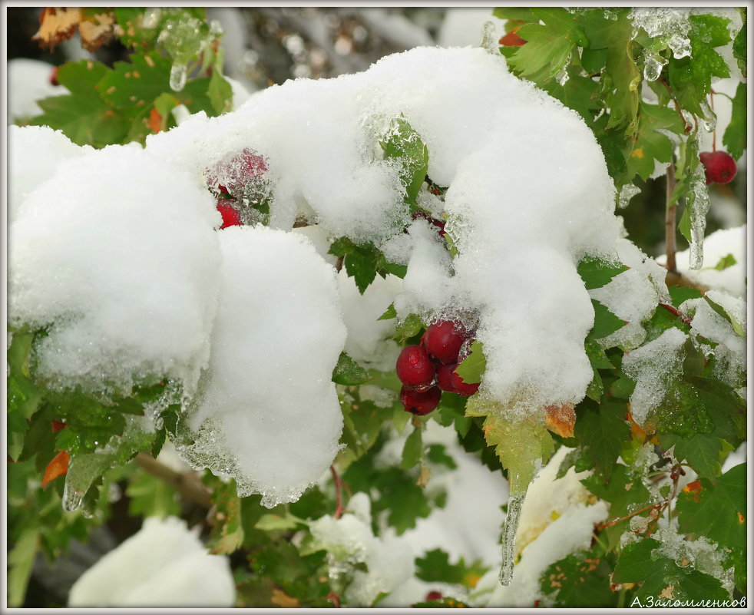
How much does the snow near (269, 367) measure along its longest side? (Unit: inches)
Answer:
About 3.0in.
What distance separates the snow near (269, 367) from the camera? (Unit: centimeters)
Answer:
Looks like 29.3cm.
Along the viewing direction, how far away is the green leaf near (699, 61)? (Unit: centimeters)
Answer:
35.1cm from the camera.
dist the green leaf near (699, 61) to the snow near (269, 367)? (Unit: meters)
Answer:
~0.176m
